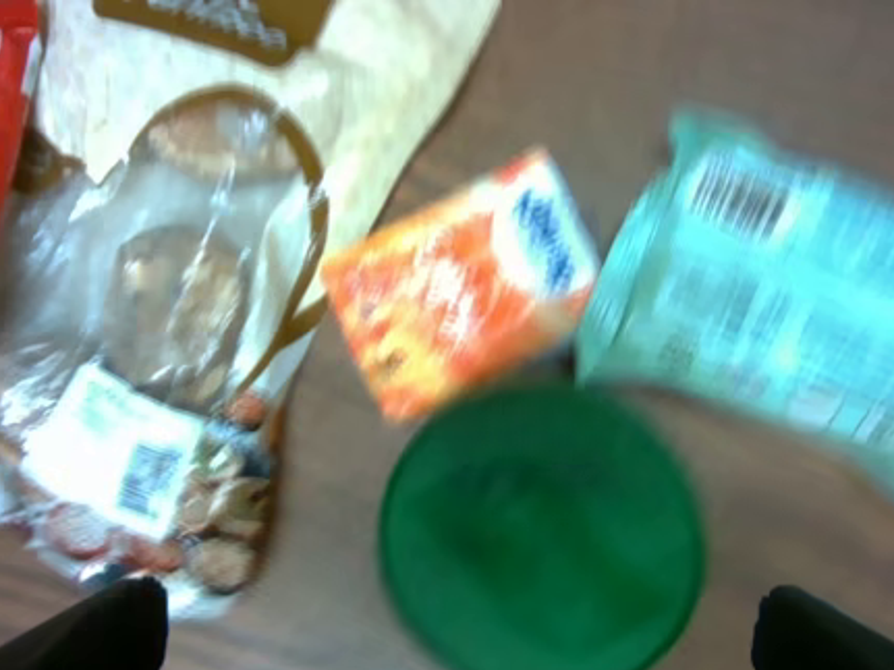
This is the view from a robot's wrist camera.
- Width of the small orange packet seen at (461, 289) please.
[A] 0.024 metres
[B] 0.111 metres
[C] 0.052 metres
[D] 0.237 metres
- C
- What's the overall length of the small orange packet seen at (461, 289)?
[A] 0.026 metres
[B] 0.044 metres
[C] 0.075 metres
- C
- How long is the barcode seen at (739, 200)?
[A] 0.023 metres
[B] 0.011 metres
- A
